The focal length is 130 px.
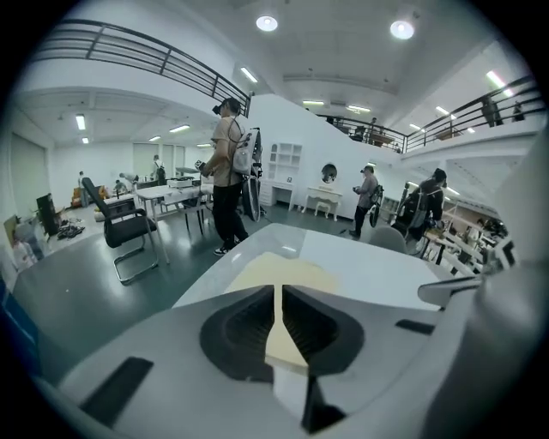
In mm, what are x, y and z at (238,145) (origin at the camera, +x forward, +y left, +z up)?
(1013, 337, 660)

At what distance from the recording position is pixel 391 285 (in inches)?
13.25

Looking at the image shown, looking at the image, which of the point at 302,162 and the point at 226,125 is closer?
the point at 226,125

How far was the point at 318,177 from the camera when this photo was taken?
362.7 cm

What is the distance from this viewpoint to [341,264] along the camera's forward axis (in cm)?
43.6

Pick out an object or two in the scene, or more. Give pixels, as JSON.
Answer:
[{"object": "pants", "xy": [282, 273]}]

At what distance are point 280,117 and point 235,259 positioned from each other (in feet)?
14.904

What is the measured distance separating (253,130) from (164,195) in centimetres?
101.0

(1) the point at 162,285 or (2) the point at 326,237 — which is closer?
(2) the point at 326,237

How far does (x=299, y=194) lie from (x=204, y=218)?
107.32 inches

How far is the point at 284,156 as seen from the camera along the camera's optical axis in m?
3.711

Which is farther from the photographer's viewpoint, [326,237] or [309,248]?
[326,237]

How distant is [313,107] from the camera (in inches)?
250.98

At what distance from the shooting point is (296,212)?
3.676m

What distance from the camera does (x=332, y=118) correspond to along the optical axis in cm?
440.5

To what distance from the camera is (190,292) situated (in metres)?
0.247

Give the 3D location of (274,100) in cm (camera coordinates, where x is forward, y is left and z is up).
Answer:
(332.3, 11.8, 391.2)

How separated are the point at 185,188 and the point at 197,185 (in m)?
0.199
